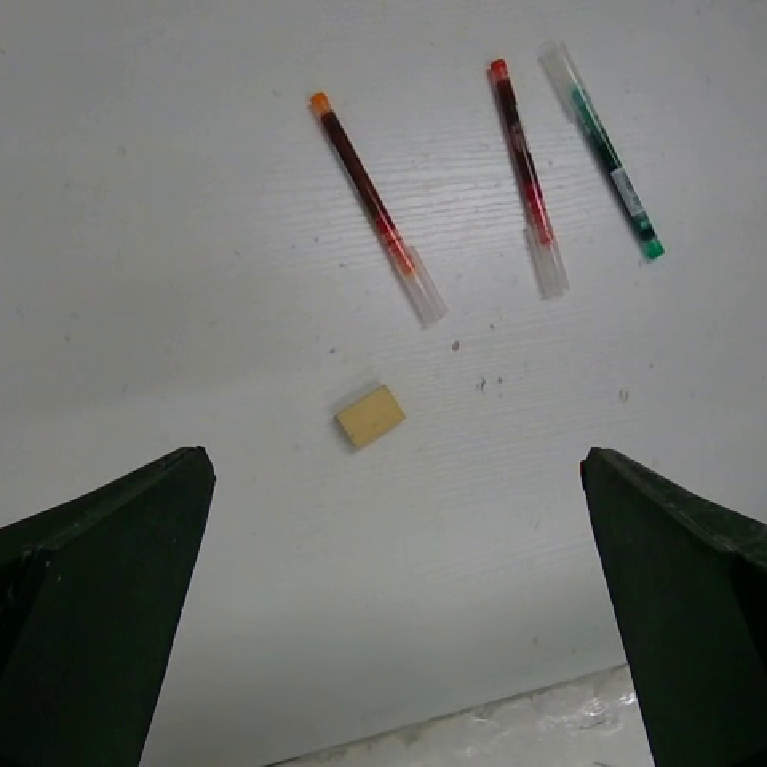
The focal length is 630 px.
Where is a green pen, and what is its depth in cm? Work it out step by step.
Location: (564, 75)
Edges: (548, 43), (655, 257)
Span in pixels = √((655 - 548)² + (257 - 43)²) = 239 px
Actual span ≈ 14.5 cm
Depth = focal length · actual span / span in pixels = 630 · 14.5 / 239 = 38.2 cm
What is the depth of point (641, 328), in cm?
38.3
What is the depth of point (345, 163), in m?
0.35
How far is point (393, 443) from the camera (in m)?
0.35
